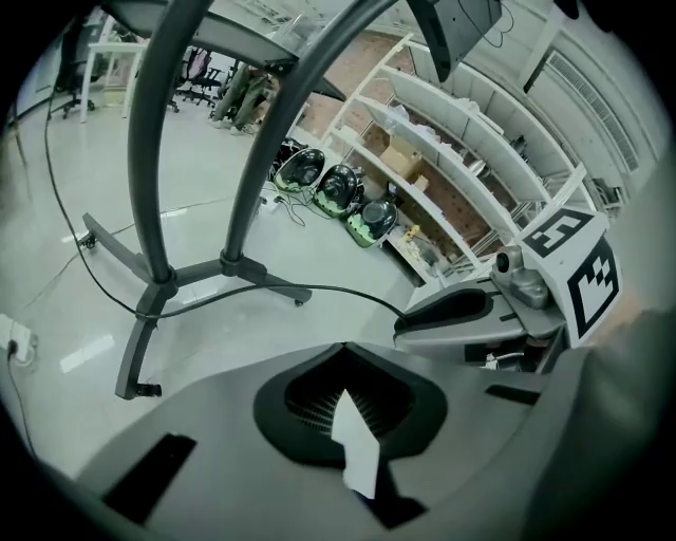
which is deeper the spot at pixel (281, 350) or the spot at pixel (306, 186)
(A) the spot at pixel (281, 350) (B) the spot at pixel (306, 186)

B

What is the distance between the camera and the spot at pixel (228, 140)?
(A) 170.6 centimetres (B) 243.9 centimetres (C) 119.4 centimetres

C

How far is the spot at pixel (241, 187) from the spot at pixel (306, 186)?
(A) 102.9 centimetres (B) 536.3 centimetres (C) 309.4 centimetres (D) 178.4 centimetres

A

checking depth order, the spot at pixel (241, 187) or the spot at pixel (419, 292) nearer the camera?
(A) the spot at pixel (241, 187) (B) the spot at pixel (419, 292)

A

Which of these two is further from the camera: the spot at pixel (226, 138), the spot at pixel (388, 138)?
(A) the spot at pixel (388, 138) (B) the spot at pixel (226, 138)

A

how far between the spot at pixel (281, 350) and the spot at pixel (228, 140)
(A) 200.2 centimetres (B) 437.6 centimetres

A

